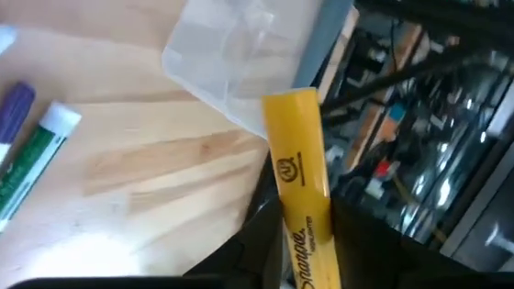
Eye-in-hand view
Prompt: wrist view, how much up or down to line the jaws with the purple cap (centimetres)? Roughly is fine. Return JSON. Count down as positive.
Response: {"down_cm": -3}

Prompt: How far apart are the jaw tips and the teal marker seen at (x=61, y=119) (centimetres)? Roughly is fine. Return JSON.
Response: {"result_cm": 18}

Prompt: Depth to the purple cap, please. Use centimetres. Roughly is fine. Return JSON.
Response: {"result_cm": 17}

